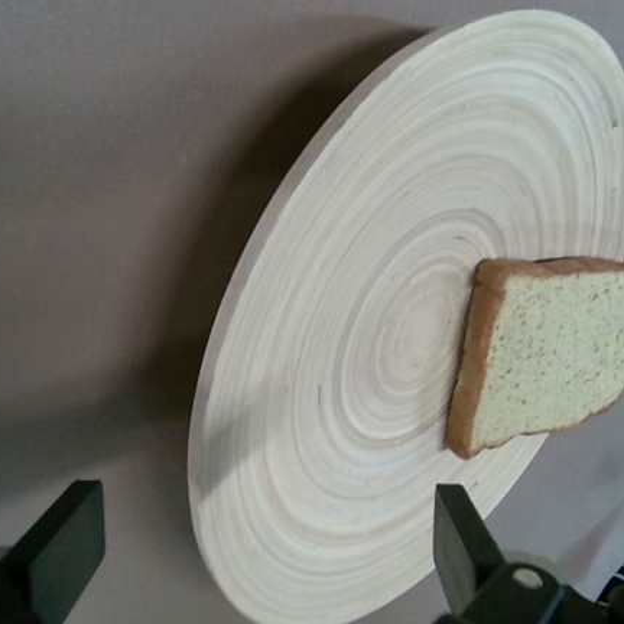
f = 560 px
Should someone behind the camera, looking the same way, grab the crust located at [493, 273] with their left or right hand if they want to reach across their body?
=> Left.
To drag the crust toward the centre of the photo, which way should it be pulled, left or right?
=> Left.
